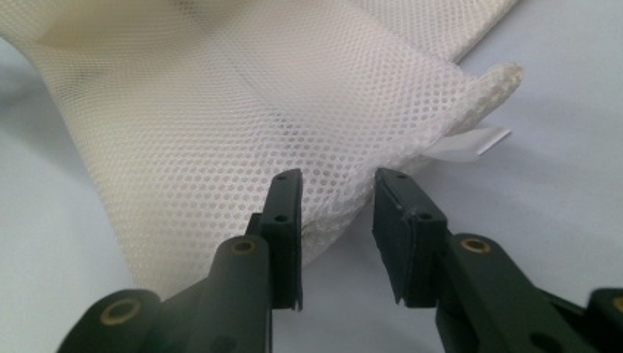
Query: What's the distance from my viewpoint to the small white tag located at x=470, y=144?
Result: about 10.3 cm
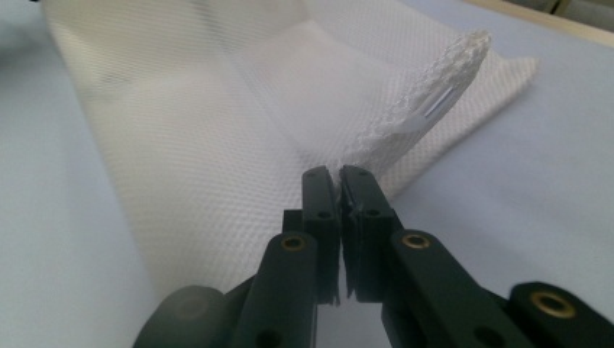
Query: What's the distance from my viewpoint to the surface at x=429, y=113?
Result: about 13.2 cm
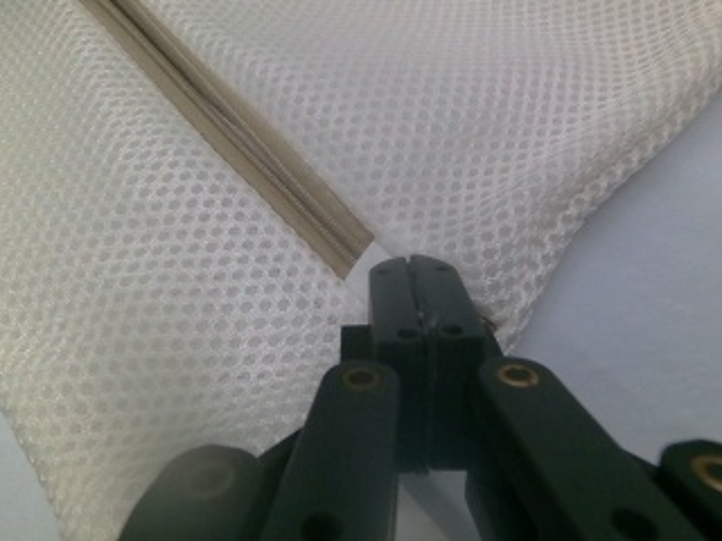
Query: What's the distance from my viewpoint to the surface at x=368, y=424?
Result: about 6.1 cm
